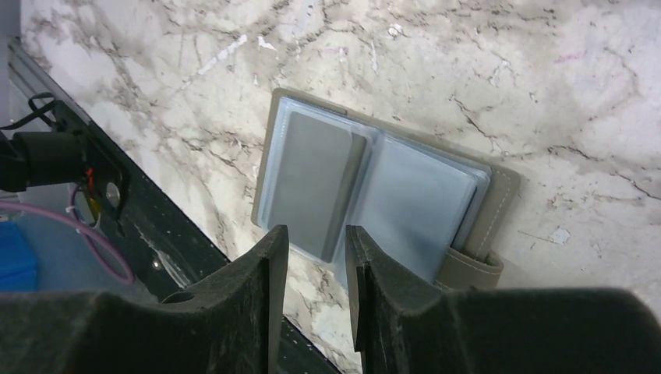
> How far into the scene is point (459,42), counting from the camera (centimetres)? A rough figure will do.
About 16 cm.
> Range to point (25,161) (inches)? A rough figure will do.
About 14 in.
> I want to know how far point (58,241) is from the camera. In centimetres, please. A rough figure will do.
About 54 cm.
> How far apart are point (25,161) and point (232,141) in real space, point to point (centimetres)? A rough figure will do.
About 26 cm.
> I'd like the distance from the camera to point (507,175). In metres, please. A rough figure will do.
About 0.16 m.
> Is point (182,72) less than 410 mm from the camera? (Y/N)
Y.
